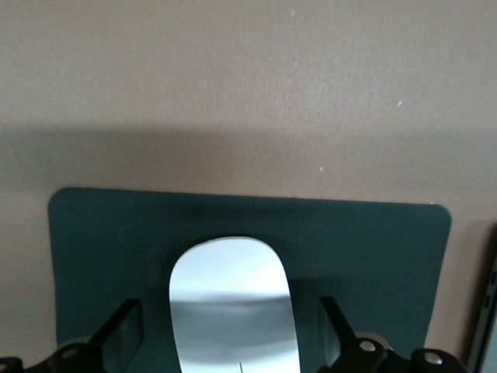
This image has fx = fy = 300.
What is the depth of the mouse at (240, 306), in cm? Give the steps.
Physical size ≈ 5.9 cm
Endpoints: (170, 315), (291, 301)
Size in the image = √((291 - 170)² + (315 - 301)²) = 122 px
Depth = focal length · physical size / size in the image = 300 · 5.9 / 122 = 14.5 cm
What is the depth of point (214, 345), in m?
0.146
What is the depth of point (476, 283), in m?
0.172
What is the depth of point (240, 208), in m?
0.150
